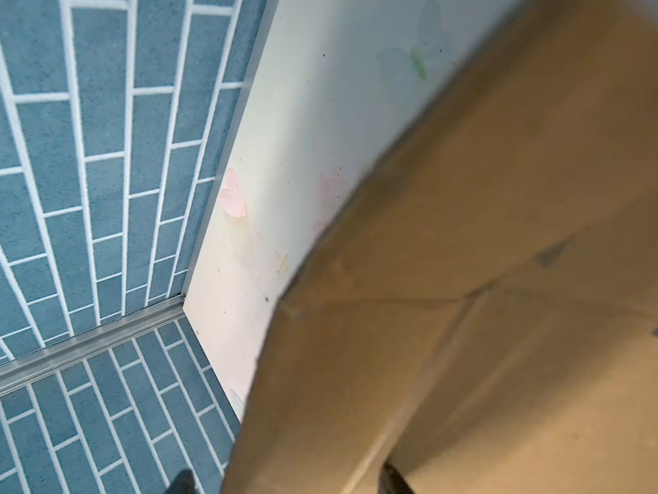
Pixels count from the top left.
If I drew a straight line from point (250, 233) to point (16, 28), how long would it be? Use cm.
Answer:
23.0 centimetres
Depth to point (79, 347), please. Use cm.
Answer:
About 52.8 centimetres.
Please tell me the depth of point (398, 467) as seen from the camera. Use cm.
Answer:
It's 10.5 centimetres away.
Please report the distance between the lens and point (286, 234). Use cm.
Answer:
It's roughly 33.3 centimetres from the lens.
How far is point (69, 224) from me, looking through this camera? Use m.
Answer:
That's 0.345 metres.
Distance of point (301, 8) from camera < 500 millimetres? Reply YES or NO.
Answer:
YES.
